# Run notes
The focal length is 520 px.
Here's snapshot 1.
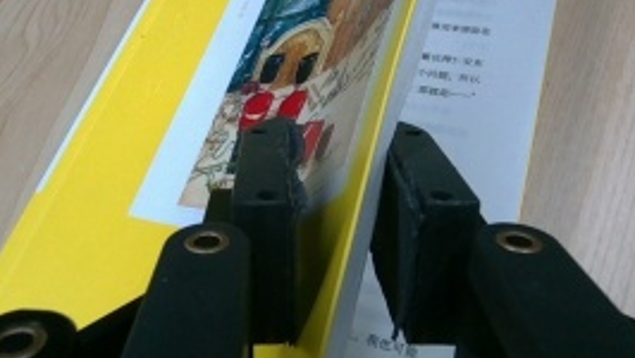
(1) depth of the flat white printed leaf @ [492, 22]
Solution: 7.2 inches
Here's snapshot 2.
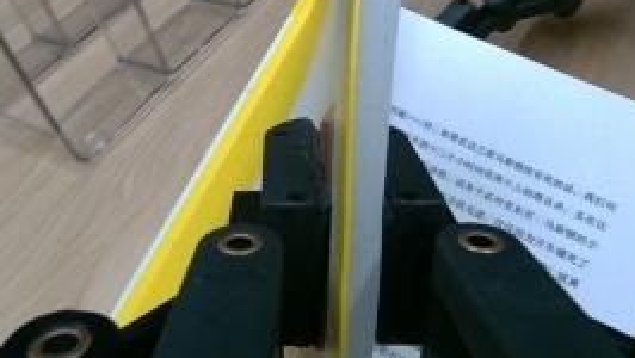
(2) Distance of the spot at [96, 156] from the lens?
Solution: 11.6 inches
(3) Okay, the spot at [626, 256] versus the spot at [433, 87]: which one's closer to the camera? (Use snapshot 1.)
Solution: the spot at [626, 256]
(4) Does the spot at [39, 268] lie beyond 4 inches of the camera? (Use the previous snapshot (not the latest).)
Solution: yes
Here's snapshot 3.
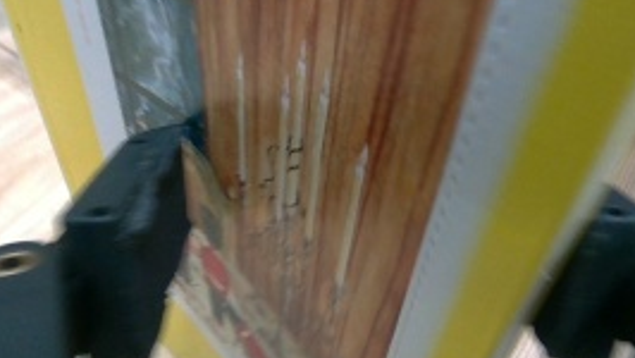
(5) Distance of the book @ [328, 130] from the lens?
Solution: 2.7 inches
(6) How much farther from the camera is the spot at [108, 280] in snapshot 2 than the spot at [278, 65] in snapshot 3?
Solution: 6.7 inches
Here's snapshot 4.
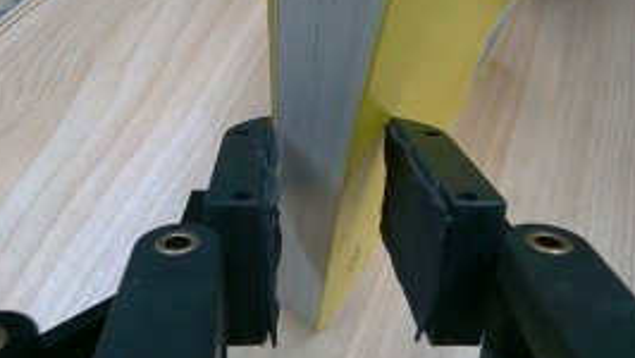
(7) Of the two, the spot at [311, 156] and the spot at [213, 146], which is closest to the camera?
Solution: the spot at [311, 156]
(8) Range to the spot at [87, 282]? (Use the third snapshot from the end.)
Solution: 9.5 inches
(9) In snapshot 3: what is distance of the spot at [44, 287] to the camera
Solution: 2.5 inches
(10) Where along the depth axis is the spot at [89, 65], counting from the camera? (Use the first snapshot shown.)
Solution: 8.1 inches
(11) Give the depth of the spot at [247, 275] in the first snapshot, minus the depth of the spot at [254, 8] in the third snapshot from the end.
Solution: -12.0 inches
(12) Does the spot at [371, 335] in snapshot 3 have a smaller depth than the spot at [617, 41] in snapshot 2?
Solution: yes
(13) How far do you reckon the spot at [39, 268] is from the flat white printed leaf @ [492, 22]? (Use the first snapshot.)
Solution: 6.8 inches
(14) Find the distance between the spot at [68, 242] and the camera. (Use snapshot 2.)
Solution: 10.1 inches
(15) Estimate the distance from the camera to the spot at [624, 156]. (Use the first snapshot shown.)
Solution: 6.1 inches
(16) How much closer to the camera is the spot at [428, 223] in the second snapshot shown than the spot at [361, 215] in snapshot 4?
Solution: 1.7 inches
